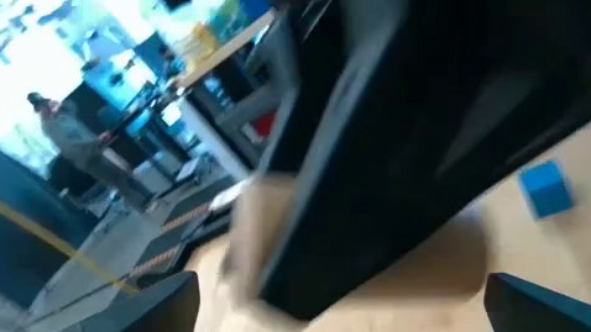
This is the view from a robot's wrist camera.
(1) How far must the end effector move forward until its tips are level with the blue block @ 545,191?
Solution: 207 mm from the fingertips.
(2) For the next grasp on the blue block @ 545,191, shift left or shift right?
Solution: Right, no doubt.
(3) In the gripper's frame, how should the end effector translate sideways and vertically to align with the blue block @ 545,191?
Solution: Move 173 mm right and 29 mm down.
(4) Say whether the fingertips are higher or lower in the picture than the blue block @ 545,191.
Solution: The fingertips are lower in the picture.
